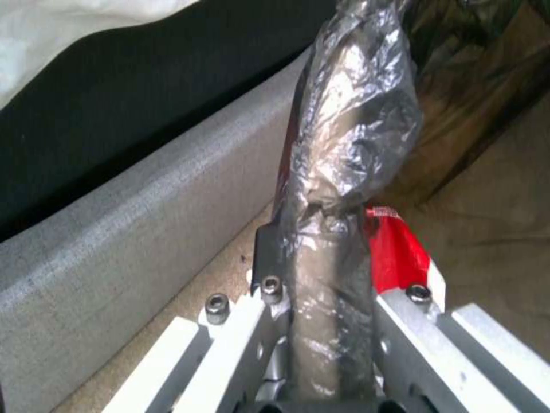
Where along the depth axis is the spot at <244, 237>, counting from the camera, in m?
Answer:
Its depth is about 0.49 m.
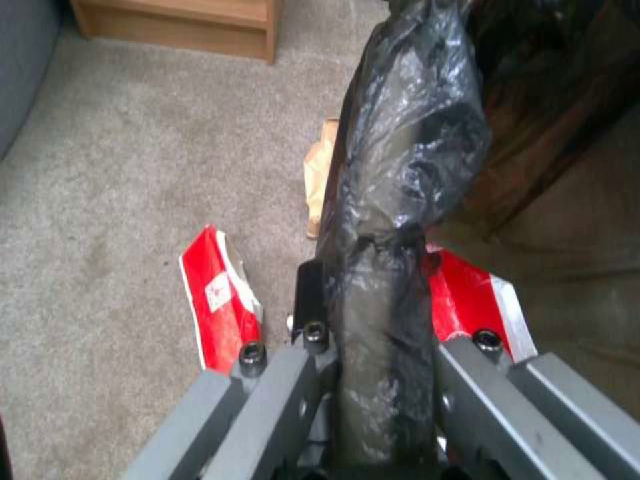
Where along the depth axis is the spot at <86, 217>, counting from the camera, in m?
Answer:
Its depth is about 0.46 m.
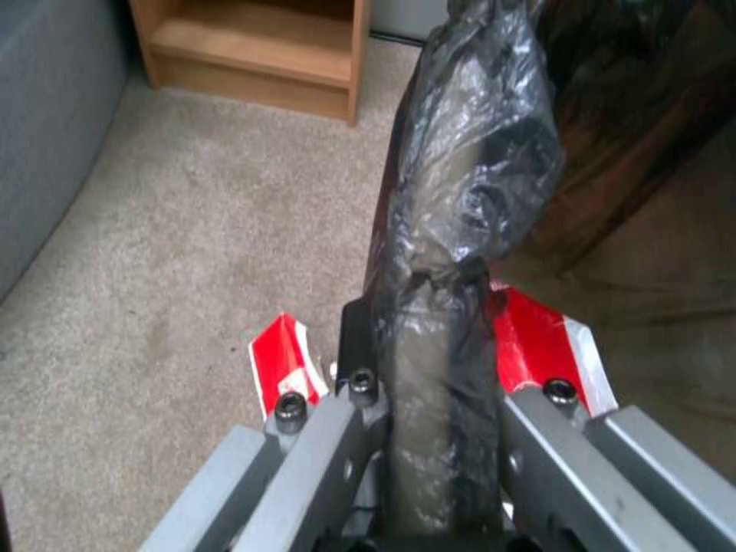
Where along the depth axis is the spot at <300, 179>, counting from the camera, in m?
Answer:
Its depth is about 0.64 m.
